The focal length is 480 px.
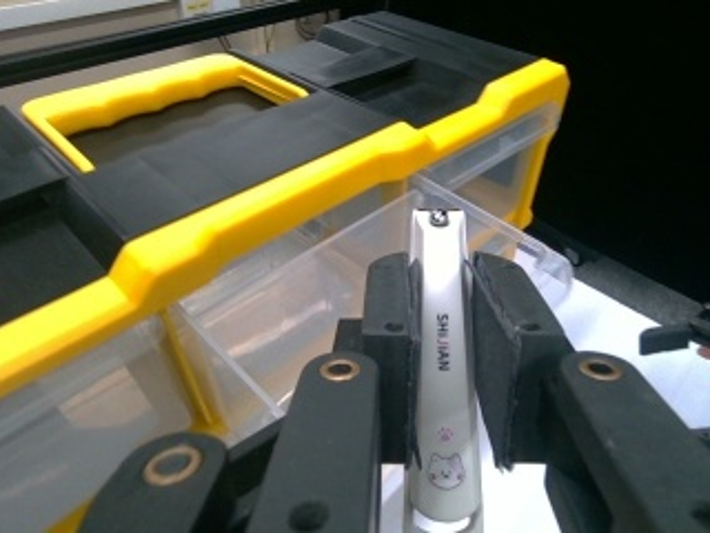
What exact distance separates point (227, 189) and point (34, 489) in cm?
12.2

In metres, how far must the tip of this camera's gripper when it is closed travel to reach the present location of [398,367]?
0.039

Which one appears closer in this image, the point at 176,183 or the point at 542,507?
the point at 176,183

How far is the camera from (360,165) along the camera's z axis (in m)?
0.193

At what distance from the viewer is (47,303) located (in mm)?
146

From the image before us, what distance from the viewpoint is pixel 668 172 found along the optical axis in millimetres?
765

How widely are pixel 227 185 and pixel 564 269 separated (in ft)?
0.415

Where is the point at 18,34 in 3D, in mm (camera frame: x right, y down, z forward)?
(-780, -541, 1178)

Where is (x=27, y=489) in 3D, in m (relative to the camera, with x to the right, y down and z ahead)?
(-0.111, 0.076, 0.171)

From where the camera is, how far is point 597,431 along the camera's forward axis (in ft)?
0.186

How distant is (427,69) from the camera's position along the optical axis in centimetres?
27.0

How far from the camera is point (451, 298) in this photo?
0.306 feet

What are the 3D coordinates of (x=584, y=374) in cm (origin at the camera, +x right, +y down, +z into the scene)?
(3.3, 1.6, 6.7)

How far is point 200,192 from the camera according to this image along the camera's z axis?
17.2 centimetres

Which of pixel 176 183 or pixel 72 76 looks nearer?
pixel 176 183

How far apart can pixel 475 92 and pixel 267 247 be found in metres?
0.143

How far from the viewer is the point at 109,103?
9.49 inches

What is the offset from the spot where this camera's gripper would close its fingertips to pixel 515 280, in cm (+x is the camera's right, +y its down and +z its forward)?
(1.2, -0.5, -2.3)

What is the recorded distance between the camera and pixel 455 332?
90 millimetres

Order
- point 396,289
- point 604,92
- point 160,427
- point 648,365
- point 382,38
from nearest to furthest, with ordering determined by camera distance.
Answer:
1. point 396,289
2. point 160,427
3. point 382,38
4. point 648,365
5. point 604,92

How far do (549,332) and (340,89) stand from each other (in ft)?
0.673

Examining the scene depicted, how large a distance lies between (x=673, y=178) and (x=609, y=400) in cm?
87.7

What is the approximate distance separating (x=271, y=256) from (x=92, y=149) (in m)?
0.104

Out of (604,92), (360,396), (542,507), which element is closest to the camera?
(360,396)

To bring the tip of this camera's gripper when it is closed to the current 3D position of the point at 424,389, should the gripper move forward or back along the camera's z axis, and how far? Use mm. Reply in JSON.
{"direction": "back", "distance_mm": 26}

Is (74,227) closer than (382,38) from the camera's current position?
Yes

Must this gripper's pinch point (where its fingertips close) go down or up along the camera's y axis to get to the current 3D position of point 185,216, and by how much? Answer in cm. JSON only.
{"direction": "up", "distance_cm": 2.4}
